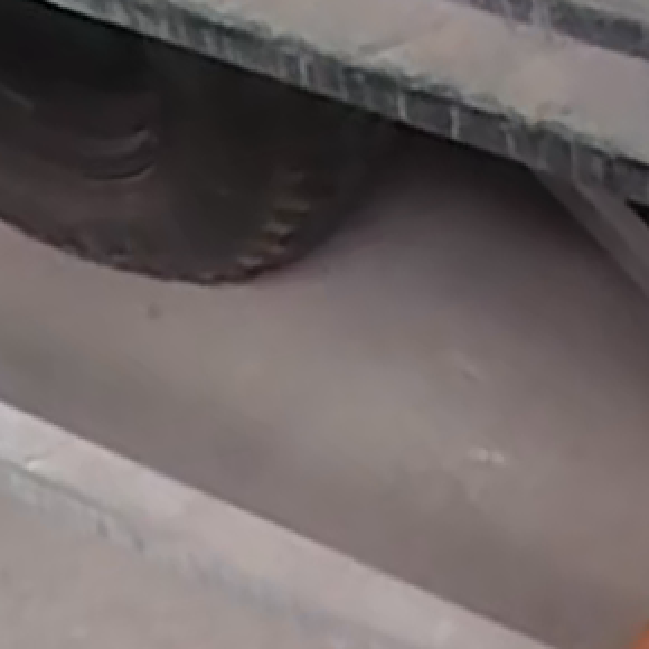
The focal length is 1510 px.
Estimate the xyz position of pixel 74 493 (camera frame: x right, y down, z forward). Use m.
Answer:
(-0.155, 0.104, 0.967)

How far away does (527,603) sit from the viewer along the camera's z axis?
1.468 m

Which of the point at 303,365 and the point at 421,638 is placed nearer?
the point at 421,638

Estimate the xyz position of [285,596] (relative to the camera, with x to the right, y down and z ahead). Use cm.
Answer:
(-2.2, 15.7, 90.9)

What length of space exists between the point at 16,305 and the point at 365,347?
1.296 feet

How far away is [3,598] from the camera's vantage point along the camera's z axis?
1.535 metres

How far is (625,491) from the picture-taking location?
1482mm

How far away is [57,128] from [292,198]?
32.2 centimetres

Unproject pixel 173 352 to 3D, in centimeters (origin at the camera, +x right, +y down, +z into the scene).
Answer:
(-17.0, 3.0, 173.1)

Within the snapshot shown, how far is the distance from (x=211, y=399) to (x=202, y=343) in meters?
0.066

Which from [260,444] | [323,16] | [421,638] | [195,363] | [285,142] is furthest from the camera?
[195,363]

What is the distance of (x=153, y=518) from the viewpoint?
3.120ft

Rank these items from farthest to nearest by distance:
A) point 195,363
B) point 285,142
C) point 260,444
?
point 195,363 → point 260,444 → point 285,142

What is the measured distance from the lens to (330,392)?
5.273 feet

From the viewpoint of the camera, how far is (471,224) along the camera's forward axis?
1.688 m

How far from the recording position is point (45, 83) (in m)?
1.607

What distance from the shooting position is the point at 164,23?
0.655 m

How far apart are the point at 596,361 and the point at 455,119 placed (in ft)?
3.183

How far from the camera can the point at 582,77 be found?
58.1 centimetres

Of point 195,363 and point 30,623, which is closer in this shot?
point 30,623

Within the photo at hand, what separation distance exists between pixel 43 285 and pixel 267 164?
0.411 metres

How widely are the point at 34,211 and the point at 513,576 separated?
690 millimetres

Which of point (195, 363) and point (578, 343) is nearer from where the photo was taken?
point (578, 343)
